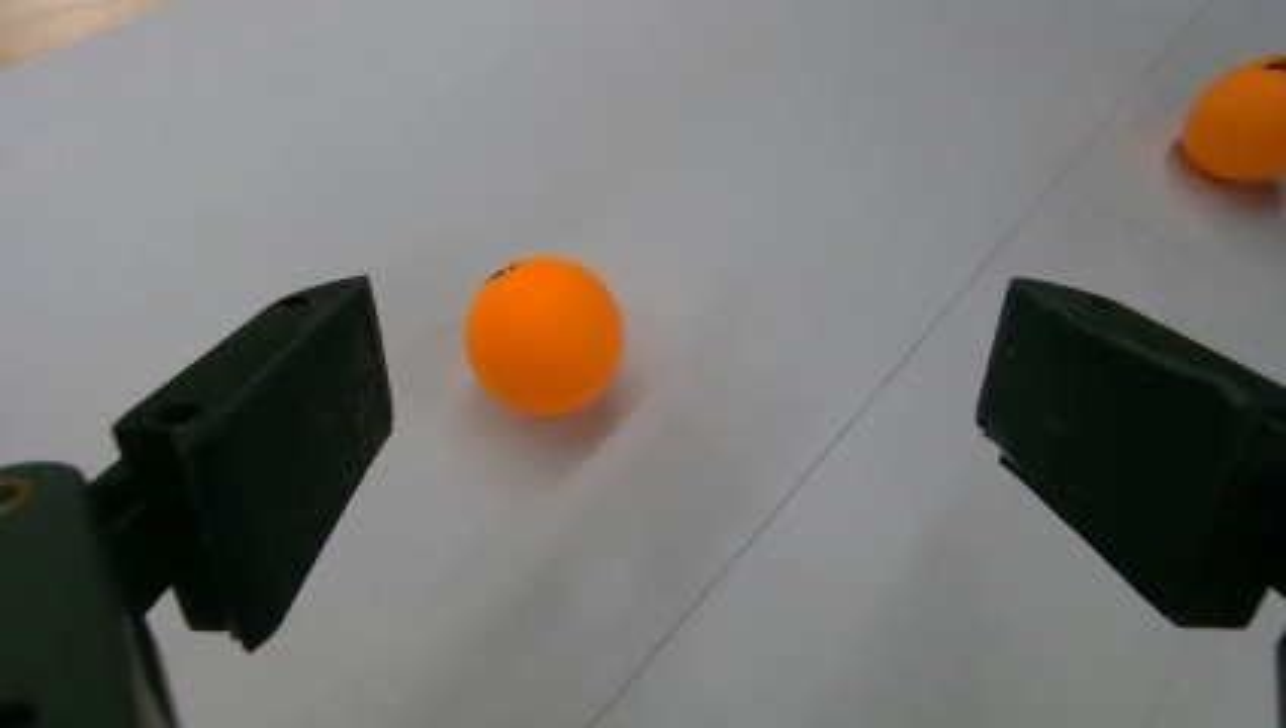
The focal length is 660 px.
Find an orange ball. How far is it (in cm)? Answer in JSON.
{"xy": [1235, 128], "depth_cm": 21.8}
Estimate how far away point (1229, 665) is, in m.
0.155
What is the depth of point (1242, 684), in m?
0.153
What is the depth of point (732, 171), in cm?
22.7
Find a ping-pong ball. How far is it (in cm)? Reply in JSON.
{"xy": [541, 326], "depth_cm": 15.1}
